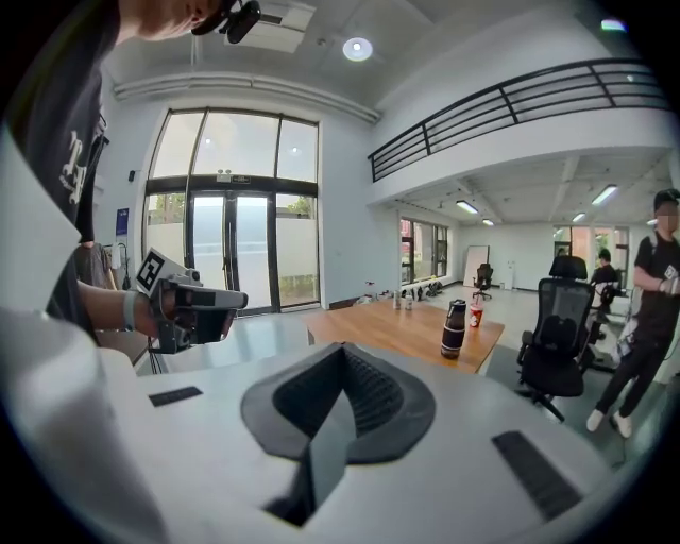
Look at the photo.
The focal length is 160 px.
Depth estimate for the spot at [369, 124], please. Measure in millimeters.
Roughly 3680 millimeters from the viewpoint.

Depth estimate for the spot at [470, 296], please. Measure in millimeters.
Roughly 4373 millimeters from the viewpoint.

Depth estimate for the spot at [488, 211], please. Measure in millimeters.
Roughly 3956 millimeters from the viewpoint.

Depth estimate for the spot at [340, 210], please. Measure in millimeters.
Roughly 3454 millimeters from the viewpoint.

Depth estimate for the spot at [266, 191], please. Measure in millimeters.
Roughly 2900 millimeters from the viewpoint.

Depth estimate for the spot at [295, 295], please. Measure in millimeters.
Roughly 3411 millimeters from the viewpoint.

